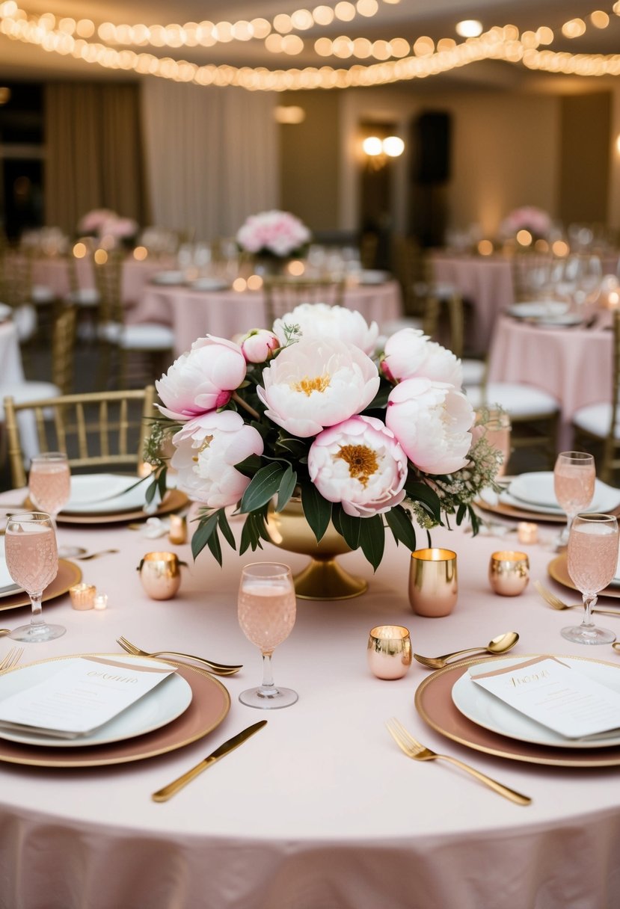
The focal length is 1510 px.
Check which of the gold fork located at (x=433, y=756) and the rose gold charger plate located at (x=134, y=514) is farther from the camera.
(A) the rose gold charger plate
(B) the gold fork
(A)
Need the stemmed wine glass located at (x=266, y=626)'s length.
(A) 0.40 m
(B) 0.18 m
(B)
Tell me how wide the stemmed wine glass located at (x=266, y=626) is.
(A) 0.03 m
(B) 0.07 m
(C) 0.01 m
(B)
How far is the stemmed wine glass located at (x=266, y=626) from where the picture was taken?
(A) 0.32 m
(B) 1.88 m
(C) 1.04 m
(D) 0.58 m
(B)
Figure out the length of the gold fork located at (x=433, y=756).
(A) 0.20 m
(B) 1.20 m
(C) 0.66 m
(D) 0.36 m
(A)
